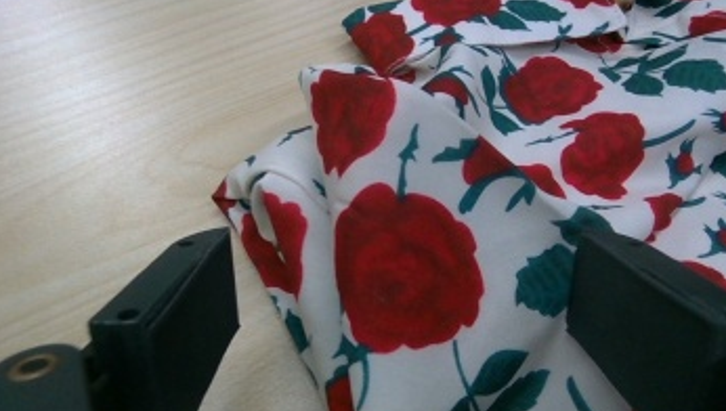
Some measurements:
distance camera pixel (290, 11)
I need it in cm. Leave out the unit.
21.8
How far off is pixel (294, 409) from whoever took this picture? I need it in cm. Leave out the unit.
10.7
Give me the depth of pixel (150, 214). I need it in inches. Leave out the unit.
5.6
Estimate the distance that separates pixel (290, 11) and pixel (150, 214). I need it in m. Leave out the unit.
0.126
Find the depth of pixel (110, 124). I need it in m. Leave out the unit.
0.167
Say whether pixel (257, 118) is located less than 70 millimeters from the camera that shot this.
no
